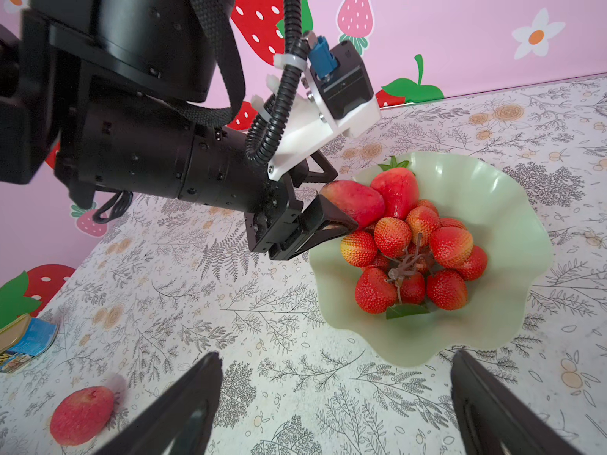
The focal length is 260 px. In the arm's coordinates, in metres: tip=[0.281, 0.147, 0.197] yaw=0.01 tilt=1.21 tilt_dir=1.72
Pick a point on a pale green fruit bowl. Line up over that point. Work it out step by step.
Pale green fruit bowl: at (509, 236)
Going straight down, the gripper lands at: (405, 420)
Offset right in the image ≈ 0.130 m
Offset up in the image ≈ 0.130 m
Image right, in the arm's axes = (cos(yaw), sin(yaw)) = (cos(0.01), sin(0.01)) = (1.000, 0.010)
Image up, in the arm's axes = (-sin(yaw), cos(yaw)) = (-0.010, 1.000)
Move = offset right * image right + offset up * image up = 0.130 * (1.000, 0.010) + 0.130 * (-0.010, 1.000) = (0.129, 0.131) m
New position = tip + move = (0.281, 0.147) + (0.129, 0.131) = (0.410, 0.278) m
Distance to move = sqrt(0.129^2 + 0.131^2) = 0.184 m
Lined up already (within 0.02 m)? 0.184 >= 0.02, so no
